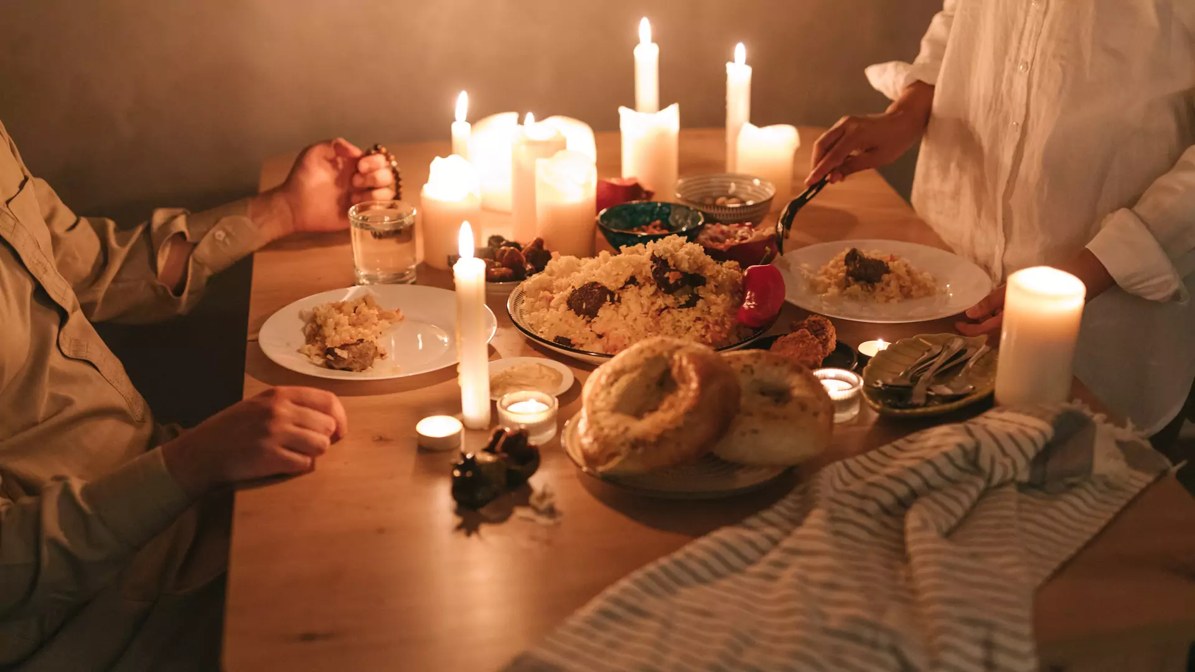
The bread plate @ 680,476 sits 146 centimetres from the camera.
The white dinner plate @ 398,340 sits 176 centimetres from the camera.
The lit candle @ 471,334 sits 154 centimetres from the camera.
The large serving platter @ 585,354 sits 166 centimetres from the camera.
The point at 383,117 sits 262 centimetres from the camera.
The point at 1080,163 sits 186 centimetres from the camera.
